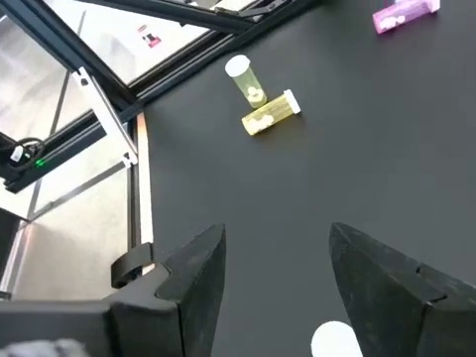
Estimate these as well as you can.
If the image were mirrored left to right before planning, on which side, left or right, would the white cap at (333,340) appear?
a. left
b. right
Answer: a
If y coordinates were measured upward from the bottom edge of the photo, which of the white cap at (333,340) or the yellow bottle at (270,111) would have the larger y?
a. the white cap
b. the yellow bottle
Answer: b
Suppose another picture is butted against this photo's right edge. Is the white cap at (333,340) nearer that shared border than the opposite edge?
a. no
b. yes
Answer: b
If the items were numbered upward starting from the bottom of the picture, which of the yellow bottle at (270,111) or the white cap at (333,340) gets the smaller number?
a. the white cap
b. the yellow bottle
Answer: a
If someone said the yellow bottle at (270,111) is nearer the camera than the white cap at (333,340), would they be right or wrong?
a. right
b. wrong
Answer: b
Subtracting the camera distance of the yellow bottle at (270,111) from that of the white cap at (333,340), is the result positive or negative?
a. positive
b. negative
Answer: b
